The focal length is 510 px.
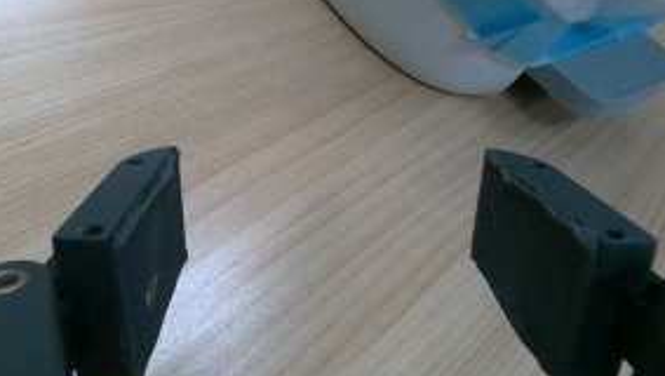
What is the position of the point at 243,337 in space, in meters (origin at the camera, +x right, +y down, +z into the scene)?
(-0.026, 0.044, 0.147)

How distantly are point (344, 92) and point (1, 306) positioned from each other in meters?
0.17

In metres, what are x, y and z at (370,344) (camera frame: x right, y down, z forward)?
(0.011, 0.048, 0.157)

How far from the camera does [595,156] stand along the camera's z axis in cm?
23.3

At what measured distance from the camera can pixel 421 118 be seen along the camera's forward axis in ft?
0.71

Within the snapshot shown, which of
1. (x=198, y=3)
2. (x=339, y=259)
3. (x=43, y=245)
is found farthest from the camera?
(x=198, y=3)

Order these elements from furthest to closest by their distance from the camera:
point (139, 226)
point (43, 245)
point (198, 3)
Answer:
point (198, 3), point (43, 245), point (139, 226)

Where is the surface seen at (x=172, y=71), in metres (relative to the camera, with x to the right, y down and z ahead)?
(-0.062, -0.045, 0.195)

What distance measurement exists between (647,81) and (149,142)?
0.20 metres

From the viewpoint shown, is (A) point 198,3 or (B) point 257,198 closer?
(B) point 257,198

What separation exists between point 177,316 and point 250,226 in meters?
0.04

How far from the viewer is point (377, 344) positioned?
0.16 meters

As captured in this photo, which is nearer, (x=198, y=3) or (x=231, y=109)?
(x=231, y=109)

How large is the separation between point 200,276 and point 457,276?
8.7cm

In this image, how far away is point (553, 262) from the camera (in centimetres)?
8.6

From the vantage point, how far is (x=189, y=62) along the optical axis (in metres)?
0.20

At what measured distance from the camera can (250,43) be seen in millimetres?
215

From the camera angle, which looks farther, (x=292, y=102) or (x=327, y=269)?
(x=292, y=102)

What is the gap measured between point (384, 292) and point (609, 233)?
9.6 centimetres

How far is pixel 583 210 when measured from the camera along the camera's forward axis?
0.09 m

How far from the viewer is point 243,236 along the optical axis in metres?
0.17

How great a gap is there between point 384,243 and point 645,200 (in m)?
0.12

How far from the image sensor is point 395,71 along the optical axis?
0.23m
